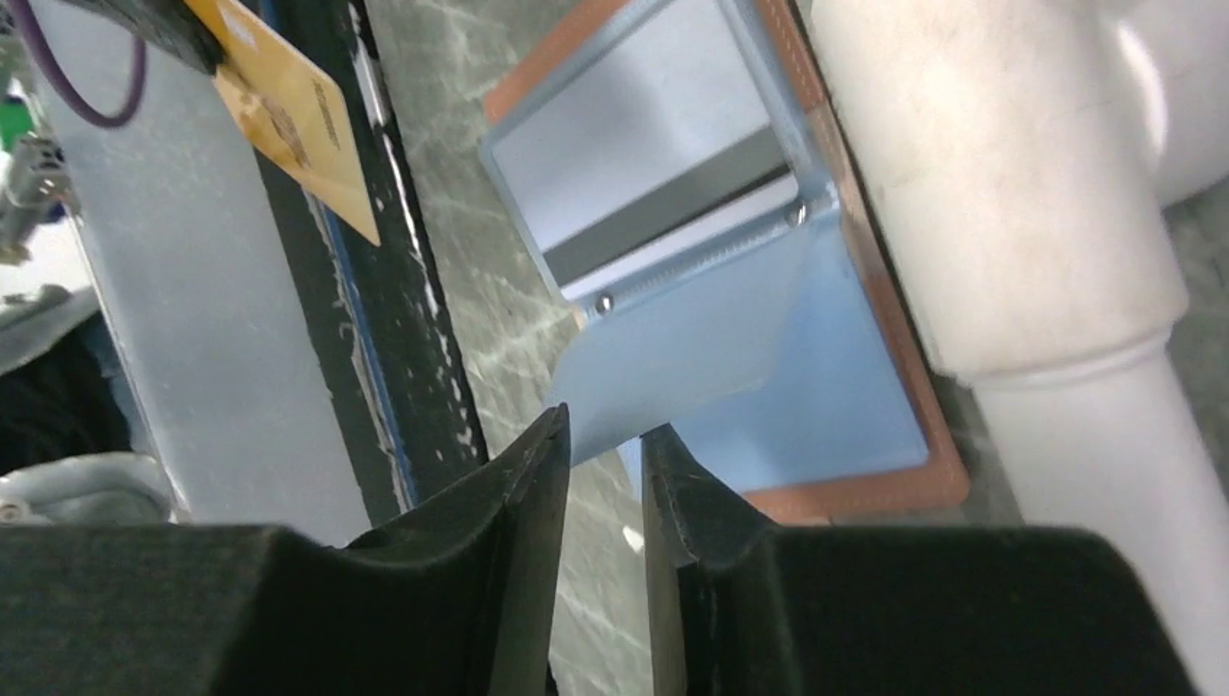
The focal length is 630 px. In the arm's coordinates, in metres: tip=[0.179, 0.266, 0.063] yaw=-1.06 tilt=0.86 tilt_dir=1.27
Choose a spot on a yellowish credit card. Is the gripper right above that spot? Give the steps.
Yellowish credit card: pixel (283, 100)
Going straight down, the gripper lands at: (601, 424)
Error right in the image: about -0.068 m
Error up in the image: about 0.073 m
Image right, in the arm's axes = (cos(yaw), sin(yaw)) = (cos(-1.06), sin(-1.06)) = (0.489, -0.872)
Image up, in the arm's axes = (-sin(yaw), cos(yaw)) = (0.872, 0.489)
Move = error right * image right + error up * image up = -0.068 * (0.489, -0.872) + 0.073 * (0.872, 0.489) = (0.030, 0.095) m
Target = tip + move = (0.179, 0.266) + (0.030, 0.095) = (0.209, 0.361) m
Distance to move = sqrt(0.030^2 + 0.095^2) = 0.100 m
Lined up (within 0.02 m)? 0.100 >= 0.02, so no
